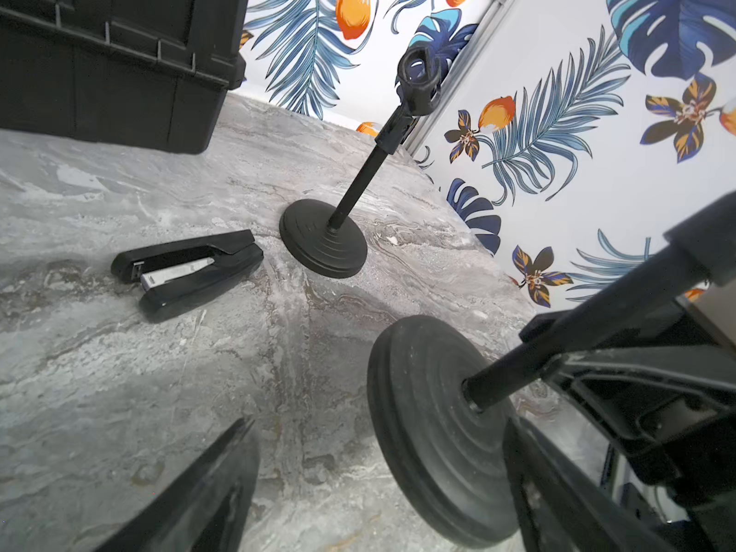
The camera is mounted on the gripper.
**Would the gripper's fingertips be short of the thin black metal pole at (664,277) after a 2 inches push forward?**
no

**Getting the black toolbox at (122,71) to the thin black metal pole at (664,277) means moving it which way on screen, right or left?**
right

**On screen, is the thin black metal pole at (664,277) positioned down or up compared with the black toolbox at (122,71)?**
down

